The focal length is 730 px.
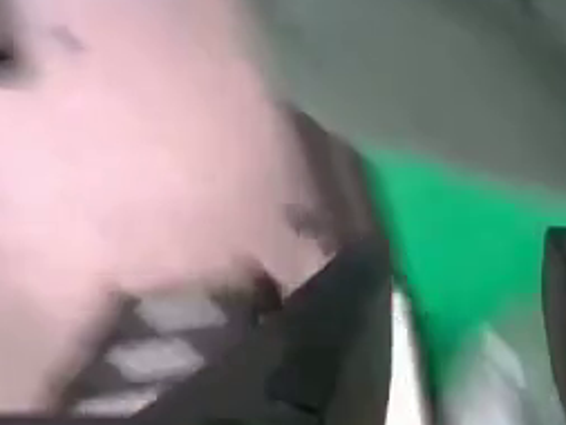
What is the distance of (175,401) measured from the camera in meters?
0.06

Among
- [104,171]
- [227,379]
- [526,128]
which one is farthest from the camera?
[104,171]

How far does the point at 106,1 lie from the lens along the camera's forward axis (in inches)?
41.42

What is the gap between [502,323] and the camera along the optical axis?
261 millimetres

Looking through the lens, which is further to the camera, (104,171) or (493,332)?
(104,171)

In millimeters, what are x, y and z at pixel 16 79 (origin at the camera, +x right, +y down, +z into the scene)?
(-391, -202, 1148)

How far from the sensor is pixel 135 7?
104.9cm

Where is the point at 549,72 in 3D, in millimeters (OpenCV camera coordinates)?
(84, -44, 218)

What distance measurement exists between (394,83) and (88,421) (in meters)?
0.20

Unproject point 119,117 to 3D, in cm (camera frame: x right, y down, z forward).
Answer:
(-24.1, -14.6, 114.4)

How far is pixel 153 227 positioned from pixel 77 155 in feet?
0.53

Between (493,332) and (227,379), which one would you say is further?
(493,332)

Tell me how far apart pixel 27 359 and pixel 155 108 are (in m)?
0.59

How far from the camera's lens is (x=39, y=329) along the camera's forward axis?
4.575 feet

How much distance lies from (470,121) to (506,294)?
0.07m

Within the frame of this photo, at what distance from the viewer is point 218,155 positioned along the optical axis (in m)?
1.14

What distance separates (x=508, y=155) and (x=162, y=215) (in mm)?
1019

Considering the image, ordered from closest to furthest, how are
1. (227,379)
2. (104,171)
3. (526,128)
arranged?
(227,379) < (526,128) < (104,171)

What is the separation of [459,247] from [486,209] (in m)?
0.02

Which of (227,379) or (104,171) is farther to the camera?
(104,171)

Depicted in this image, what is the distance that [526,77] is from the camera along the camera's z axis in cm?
21.9

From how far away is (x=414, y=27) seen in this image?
21.9 centimetres

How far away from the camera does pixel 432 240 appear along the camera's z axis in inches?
9.96
